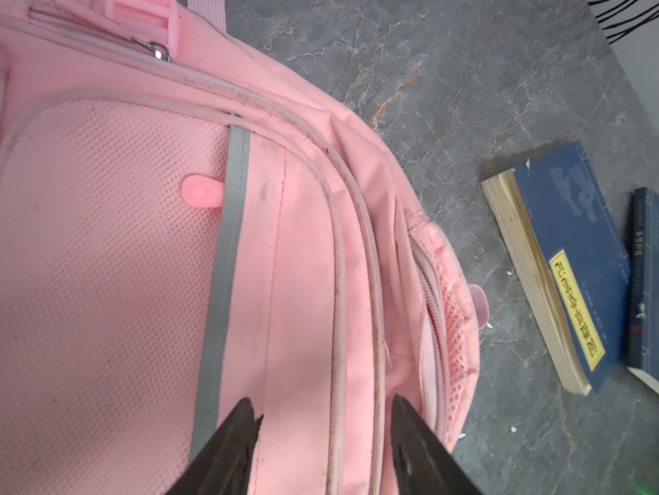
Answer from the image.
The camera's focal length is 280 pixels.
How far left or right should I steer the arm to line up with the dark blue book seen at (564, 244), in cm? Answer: To be in line with the dark blue book seen at (564, 244), the fingertips should slide 21.5 centimetres right.
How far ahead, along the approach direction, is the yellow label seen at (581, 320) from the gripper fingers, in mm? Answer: To be level with the yellow label seen at (581, 320), the gripper must still advance 122 millimetres.
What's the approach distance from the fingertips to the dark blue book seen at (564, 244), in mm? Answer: Moving straight along its axis, the tool tip reaches the level of the dark blue book seen at (564, 244) after 156 millimetres.
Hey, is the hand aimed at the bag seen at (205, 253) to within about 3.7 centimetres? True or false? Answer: False.
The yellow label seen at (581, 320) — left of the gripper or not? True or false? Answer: False.
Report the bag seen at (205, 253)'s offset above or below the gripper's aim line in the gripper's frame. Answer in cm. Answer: In the gripper's frame, the vertical correction needed to align with the bag seen at (205, 253) is 2.9 centimetres up.
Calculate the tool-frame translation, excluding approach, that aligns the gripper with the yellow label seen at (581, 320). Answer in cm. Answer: To line the gripper up with the yellow label seen at (581, 320) in its own frame, it should move 22.2 centimetres right and 6.7 centimetres down.
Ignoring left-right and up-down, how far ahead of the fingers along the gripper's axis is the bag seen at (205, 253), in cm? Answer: Along where the gripper points, the separation between its tips and the bag seen at (205, 253) is 5.6 centimetres.
